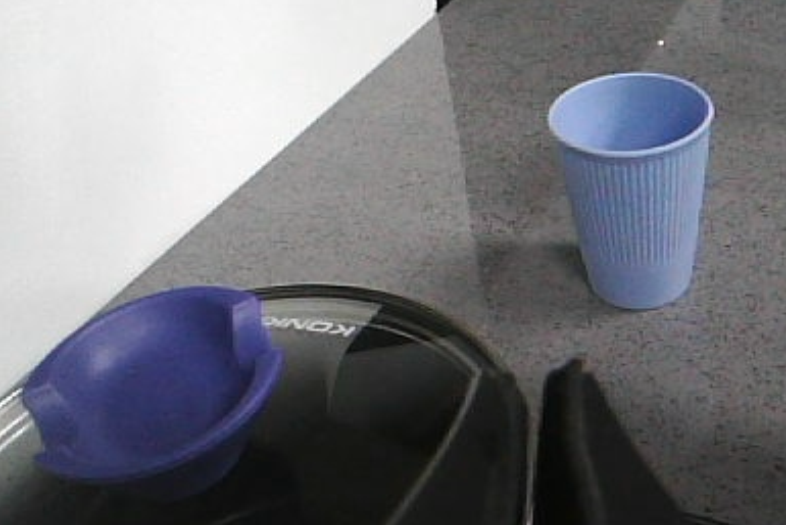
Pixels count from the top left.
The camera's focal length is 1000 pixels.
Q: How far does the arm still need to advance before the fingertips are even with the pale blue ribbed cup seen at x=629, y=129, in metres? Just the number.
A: 0.416
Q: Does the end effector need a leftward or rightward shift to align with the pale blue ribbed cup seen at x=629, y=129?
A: right
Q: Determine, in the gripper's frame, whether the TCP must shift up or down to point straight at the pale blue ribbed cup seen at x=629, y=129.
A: down
